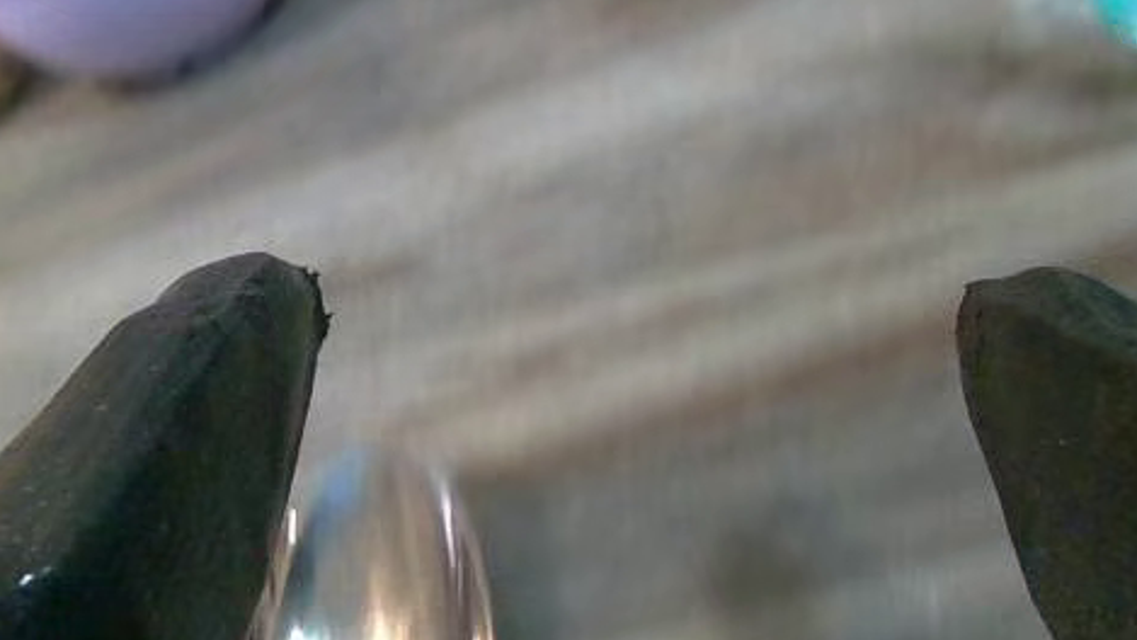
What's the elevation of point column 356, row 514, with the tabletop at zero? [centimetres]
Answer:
It's 3.1 centimeters up.
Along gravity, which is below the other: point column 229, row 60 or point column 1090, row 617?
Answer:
Point column 229, row 60 is lower.
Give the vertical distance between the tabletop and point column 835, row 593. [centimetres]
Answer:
Its height is 0.0 centimeters.
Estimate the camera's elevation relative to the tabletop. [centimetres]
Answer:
It's 15.3 centimeters up.
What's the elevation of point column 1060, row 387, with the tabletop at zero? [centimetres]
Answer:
Its height is 7.8 centimeters.
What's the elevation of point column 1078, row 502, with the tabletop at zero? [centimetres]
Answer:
Its height is 7.3 centimeters.
